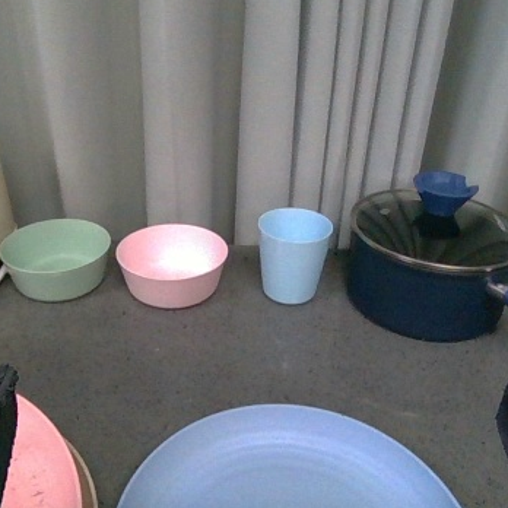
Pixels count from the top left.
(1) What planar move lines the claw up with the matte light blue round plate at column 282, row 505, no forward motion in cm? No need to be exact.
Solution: Right: 4 centimetres, down: 26 centimetres
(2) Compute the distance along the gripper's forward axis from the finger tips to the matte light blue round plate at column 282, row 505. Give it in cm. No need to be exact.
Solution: Approx. 18 centimetres
